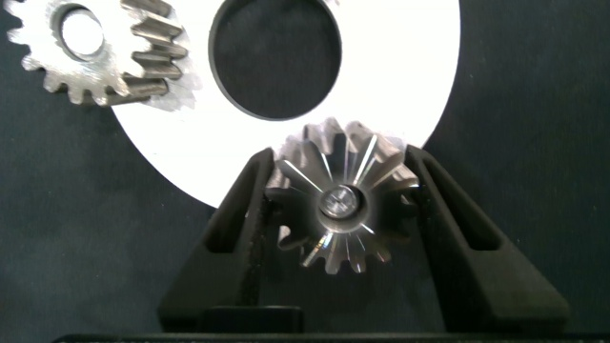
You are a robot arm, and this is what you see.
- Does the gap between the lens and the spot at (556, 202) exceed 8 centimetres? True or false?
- true
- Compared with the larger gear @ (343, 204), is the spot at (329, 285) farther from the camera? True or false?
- true
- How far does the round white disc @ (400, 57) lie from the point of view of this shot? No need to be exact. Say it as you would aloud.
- eleven centimetres
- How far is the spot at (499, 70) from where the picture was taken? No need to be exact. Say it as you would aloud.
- twelve centimetres
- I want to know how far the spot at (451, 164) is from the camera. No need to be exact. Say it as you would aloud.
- thirteen centimetres
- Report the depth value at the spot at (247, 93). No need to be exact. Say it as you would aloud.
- twelve centimetres
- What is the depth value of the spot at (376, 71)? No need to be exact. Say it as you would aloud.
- twelve centimetres
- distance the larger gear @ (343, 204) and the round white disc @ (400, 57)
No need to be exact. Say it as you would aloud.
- six centimetres
